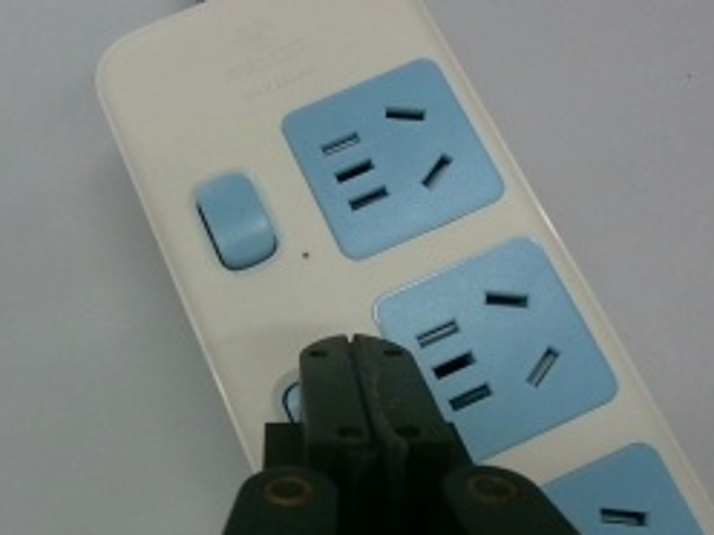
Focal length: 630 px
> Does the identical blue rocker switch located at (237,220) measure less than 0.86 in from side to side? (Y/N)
Y.
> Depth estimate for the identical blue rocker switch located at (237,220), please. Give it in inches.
Roughly 4.7 in from the viewpoint.
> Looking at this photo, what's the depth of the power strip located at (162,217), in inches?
Somewhere near 4.8 in.
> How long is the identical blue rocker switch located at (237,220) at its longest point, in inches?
Somewhere around 0.8 in.
